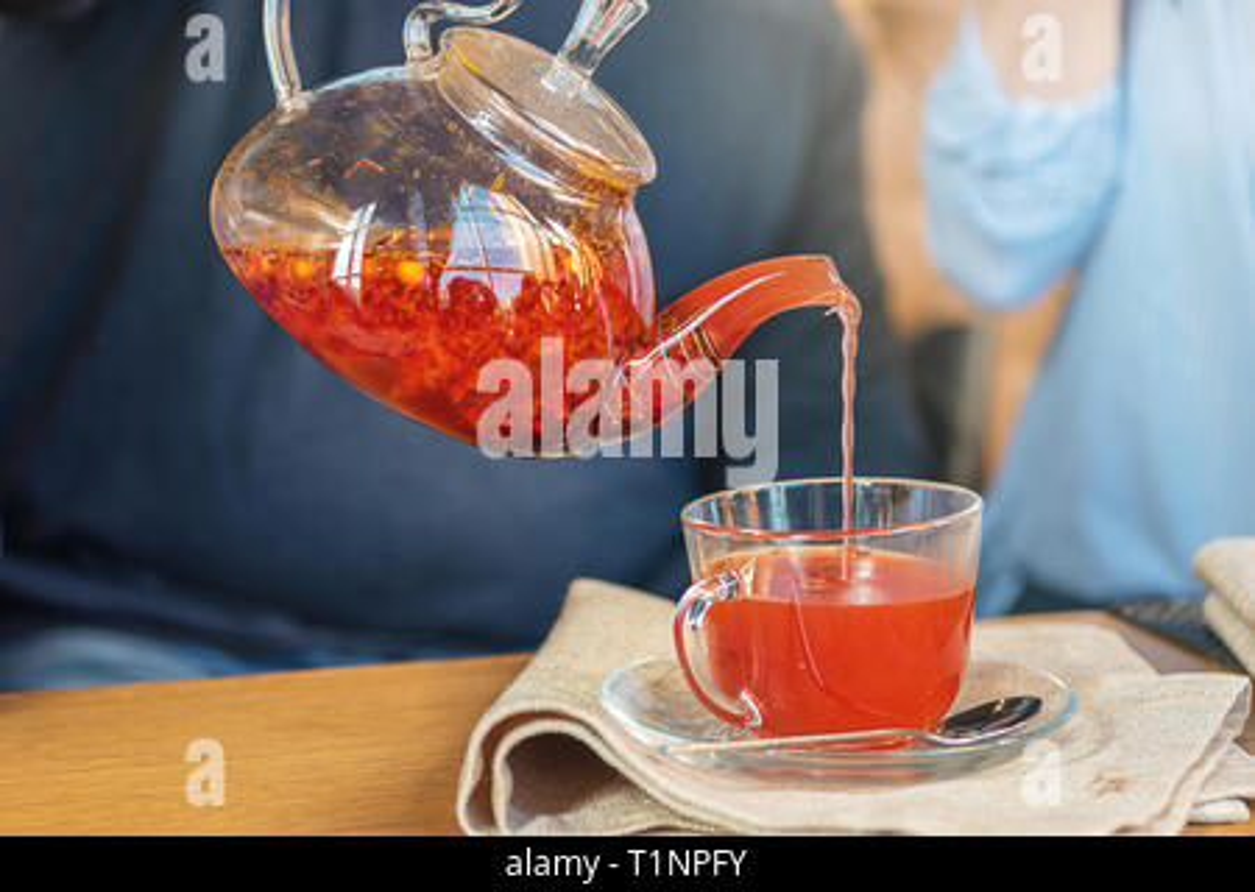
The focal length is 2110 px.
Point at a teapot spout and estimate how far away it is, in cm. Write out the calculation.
Pixel: (720, 333)
Edges: (623, 400), (826, 257)
Apparent span = sqrt((826 - 623)^2 + (400 - 257)^2) = 248 px
Physical span ≈ 7.7 cm
Depth = focal length * physical span / apparent span = 2110 * 7.7 / 248 = 65.5 cm
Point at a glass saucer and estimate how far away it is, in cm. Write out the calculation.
Pixel: (687, 720)
Edges: (603, 703), (1061, 726)
Apparent span = sqrt((1061 - 603)^2 + (726 - 703)^2) = 459 px
Physical span ≈ 14.0 cm
Depth = focal length * physical span / apparent span = 2110 * 14.0 / 459 = 64.4 cm
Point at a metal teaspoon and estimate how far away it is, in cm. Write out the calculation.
Pixel: (938, 737)
Edges: (665, 751), (1038, 709)
Apparent span = sqrt((1038 - 665)^2 + (751 - 709)^2) = 375 px
Physical span ≈ 11.4 cm
Depth = focal length * physical span / apparent span = 2110 * 11.4 / 375 = 64.1 cm
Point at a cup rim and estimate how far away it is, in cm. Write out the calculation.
Pixel: (832, 533)
Edges: (681, 517), (983, 503)
Apparent span = sqrt((983 - 681)^2 + (517 - 503)^2) = 302 px
Physical span ≈ 9.2 cm
Depth = focal length * physical span / apparent span = 2110 * 9.2 / 302 = 64.3 cm
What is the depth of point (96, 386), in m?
0.960
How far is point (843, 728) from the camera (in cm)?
62.7
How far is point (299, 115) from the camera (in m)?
0.627
